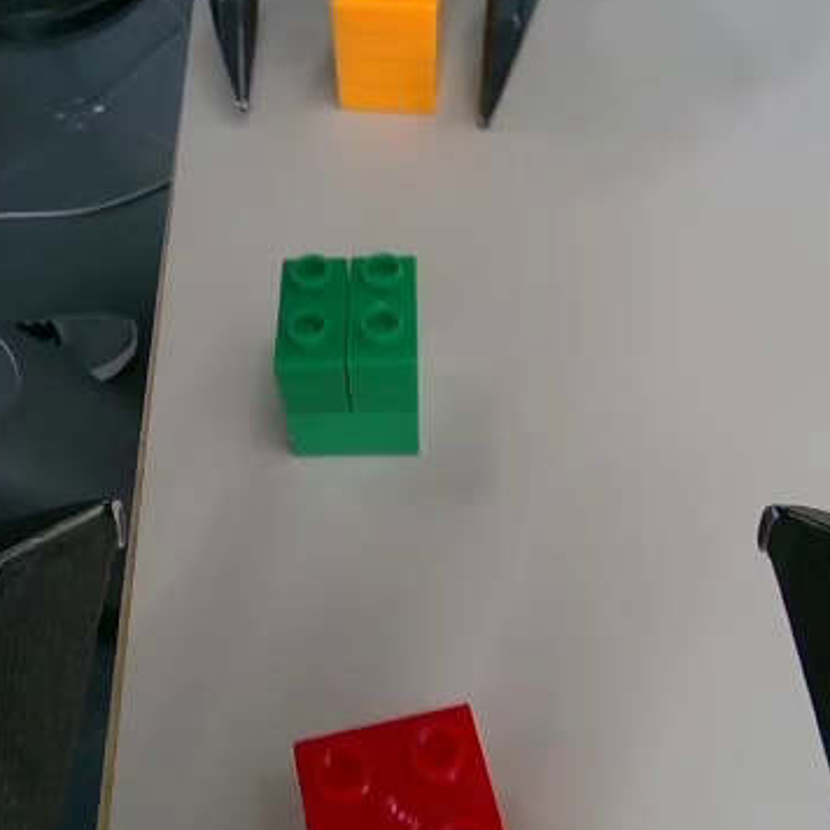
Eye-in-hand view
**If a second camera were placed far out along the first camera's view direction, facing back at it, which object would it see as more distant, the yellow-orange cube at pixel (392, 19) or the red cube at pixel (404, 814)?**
the red cube

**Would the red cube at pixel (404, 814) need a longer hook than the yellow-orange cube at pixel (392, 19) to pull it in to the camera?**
no

